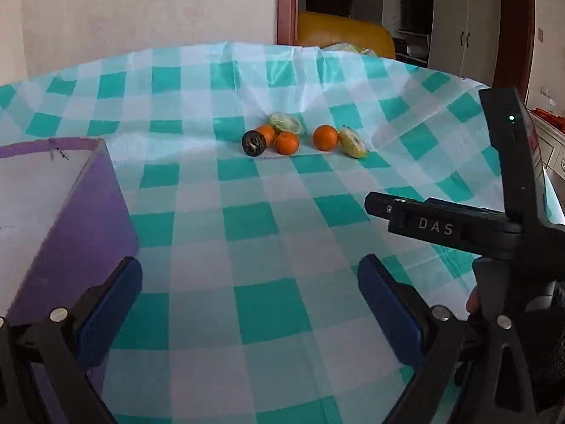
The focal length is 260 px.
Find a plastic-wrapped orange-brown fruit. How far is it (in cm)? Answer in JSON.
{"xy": [326, 138], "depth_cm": 42.1}
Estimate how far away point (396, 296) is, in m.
0.074
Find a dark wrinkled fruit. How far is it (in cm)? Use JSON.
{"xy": [252, 139], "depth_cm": 40.3}
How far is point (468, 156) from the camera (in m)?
0.324
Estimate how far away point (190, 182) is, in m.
0.359
